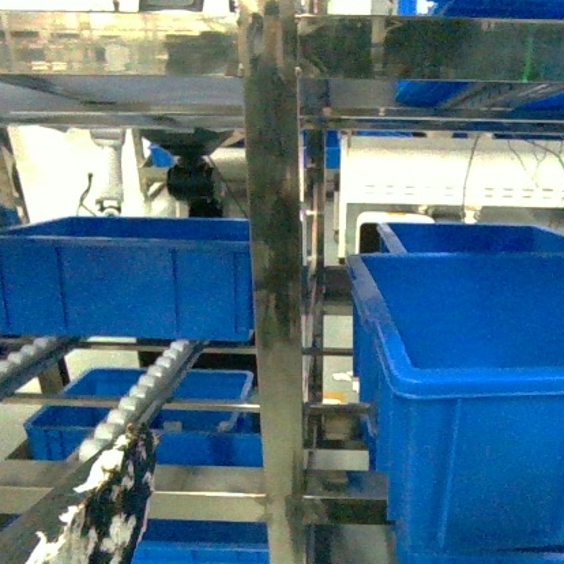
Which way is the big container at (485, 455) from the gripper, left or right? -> right
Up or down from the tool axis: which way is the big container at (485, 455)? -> down
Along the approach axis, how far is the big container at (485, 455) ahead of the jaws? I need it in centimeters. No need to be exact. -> 22
